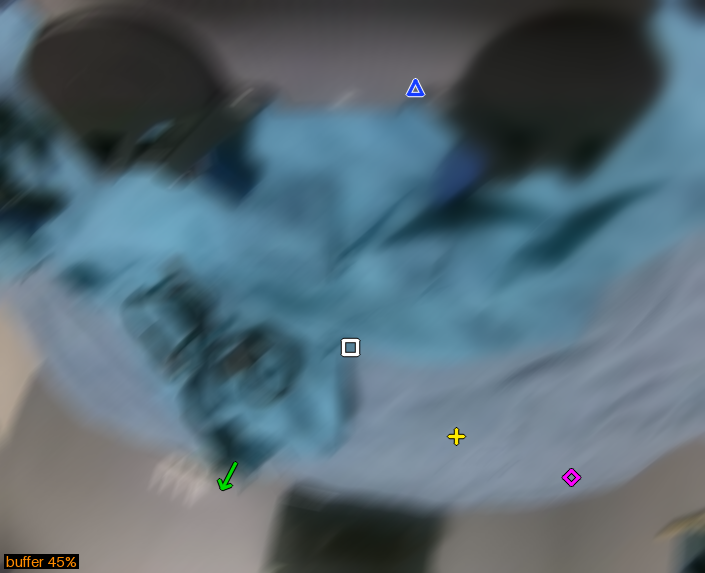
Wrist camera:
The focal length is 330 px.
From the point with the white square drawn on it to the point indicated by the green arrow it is 64.7 in.
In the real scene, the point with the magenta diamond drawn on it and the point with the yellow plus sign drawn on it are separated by 16.4 in, point to point.
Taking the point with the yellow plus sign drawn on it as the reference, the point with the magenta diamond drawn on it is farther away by 4.3 in.
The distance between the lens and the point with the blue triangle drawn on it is 2.2 in.
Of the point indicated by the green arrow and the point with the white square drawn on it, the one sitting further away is the point indicated by the green arrow.
